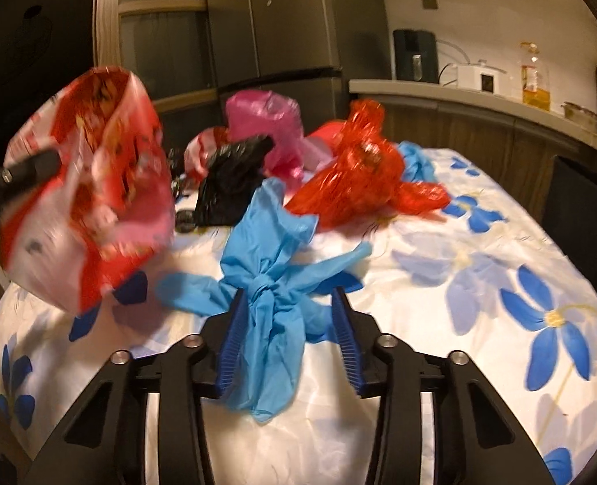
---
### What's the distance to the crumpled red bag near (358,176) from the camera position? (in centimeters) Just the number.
17.9

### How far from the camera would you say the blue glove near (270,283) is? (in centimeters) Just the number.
13.2

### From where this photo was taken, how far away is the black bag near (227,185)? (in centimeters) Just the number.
20.7

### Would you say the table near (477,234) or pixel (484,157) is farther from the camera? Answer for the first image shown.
pixel (484,157)

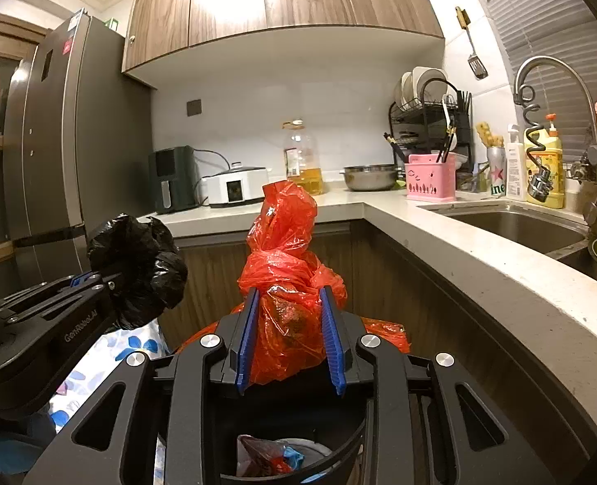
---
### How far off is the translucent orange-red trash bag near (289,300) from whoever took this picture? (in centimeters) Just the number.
11.9

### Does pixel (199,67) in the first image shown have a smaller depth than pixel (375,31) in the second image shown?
nope

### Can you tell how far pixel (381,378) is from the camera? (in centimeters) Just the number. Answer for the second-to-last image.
6.6

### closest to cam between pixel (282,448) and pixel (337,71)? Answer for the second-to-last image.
pixel (282,448)

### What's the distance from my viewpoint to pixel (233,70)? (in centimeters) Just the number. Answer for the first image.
96.6

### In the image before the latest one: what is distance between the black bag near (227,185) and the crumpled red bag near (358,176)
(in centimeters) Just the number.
11.1

